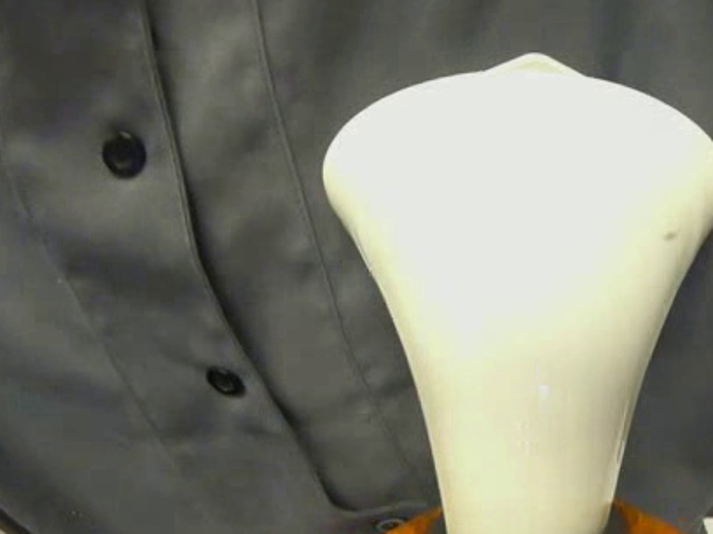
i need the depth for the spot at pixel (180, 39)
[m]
0.155 m
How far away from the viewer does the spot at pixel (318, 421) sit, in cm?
22.1 cm
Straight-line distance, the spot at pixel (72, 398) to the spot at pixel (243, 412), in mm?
86 mm
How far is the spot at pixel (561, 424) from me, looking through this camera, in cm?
10.9 cm
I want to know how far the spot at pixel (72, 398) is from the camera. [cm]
23.2 cm
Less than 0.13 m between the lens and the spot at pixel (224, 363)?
no
